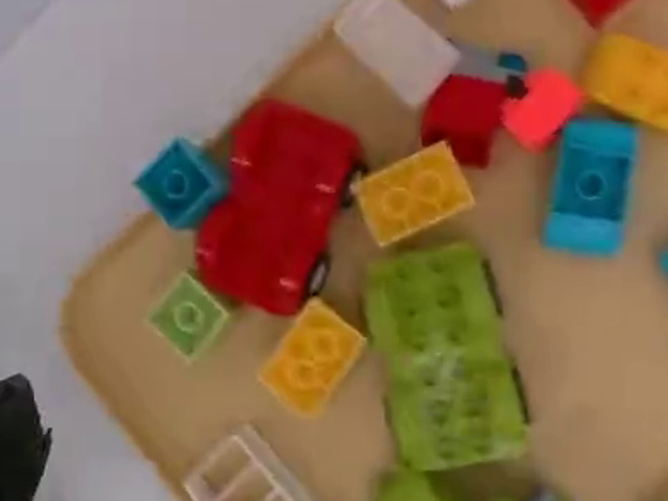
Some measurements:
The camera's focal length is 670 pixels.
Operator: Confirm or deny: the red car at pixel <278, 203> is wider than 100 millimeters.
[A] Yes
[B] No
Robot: B
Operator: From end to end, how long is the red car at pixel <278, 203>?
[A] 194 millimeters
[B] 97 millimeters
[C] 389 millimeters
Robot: B
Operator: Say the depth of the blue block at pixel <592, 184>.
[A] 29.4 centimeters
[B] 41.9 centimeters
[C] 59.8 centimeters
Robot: A
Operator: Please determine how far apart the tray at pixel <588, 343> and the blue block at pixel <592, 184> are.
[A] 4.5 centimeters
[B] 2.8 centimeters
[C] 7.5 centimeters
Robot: C
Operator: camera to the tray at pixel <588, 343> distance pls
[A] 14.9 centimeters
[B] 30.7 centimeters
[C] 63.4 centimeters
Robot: B
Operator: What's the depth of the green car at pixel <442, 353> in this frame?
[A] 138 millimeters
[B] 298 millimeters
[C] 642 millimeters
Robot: B
